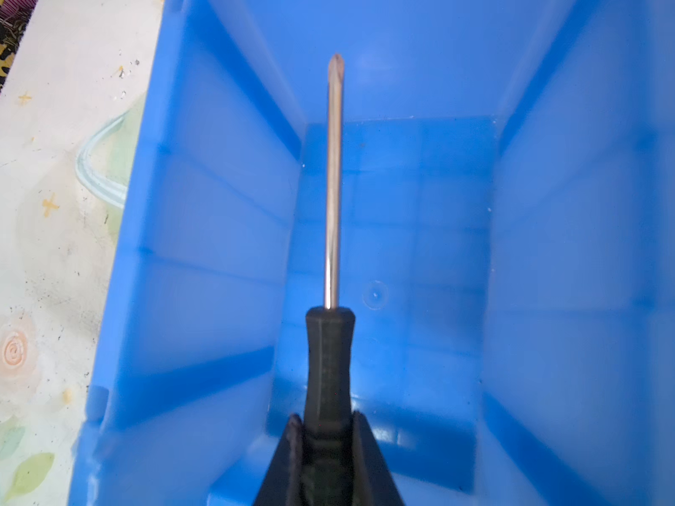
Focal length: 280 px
Which is the closer of the two, the screwdriver at <329, 350> or the bin at <214, 219>?
=> the screwdriver
Length of the straight line joining the screwdriver at <329, 350> and the bin at <214, 219>? Round it.
=> 8 centimetres
how far past the point at <55, 443> is the point at <147, 34>, depth-wise
Round it.
=> 5 centimetres
For the point at <642, 77> and the point at <79, 192>, which is farther from the camera?
=> the point at <79, 192>
Does the gap between the lens and the point at <654, 96> exceed 4.3 centimetres? True or false?
=> true
